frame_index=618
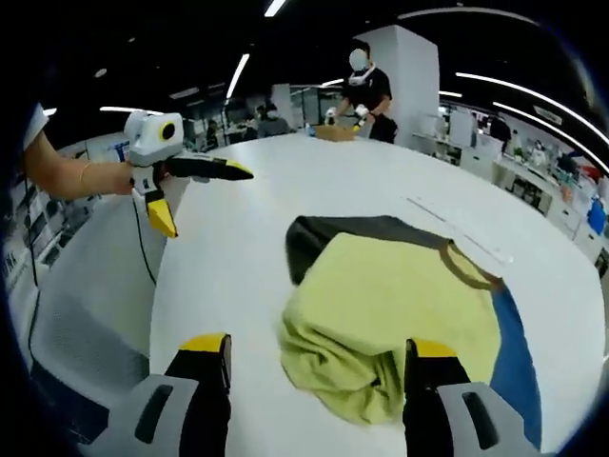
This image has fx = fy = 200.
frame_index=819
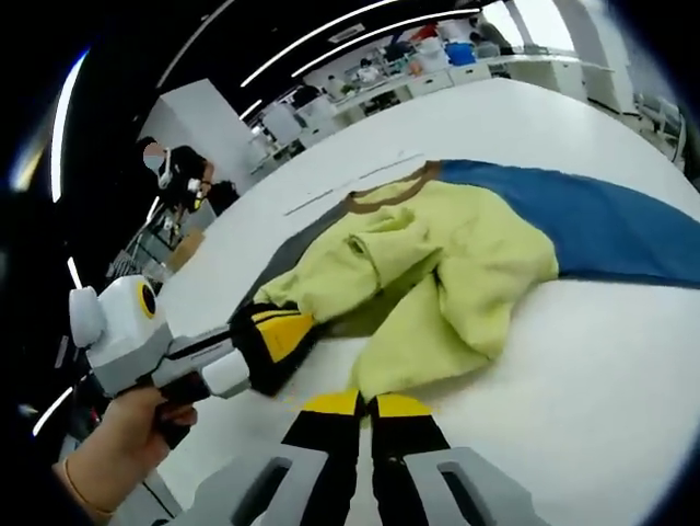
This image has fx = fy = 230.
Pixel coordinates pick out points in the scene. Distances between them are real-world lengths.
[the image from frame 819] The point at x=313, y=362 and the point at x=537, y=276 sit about 180 millimetres from each other.
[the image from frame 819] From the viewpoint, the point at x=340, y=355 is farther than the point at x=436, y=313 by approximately 50 millimetres.
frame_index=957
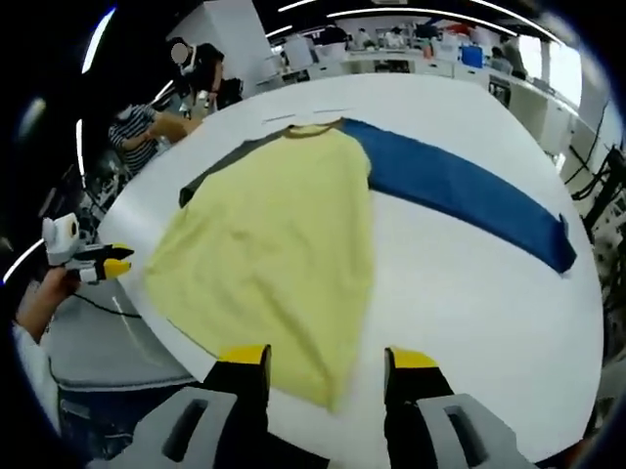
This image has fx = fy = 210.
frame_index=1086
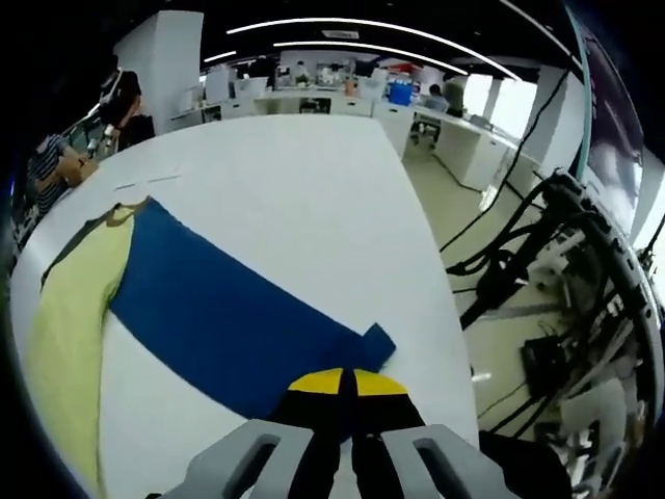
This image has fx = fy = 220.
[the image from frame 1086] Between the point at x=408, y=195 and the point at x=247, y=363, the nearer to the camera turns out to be the point at x=247, y=363.
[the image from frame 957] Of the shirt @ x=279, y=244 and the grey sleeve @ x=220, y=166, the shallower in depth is the shirt.
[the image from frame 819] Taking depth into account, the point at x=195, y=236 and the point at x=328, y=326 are 1188 millimetres apart.
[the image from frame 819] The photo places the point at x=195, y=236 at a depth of 985 millimetres.
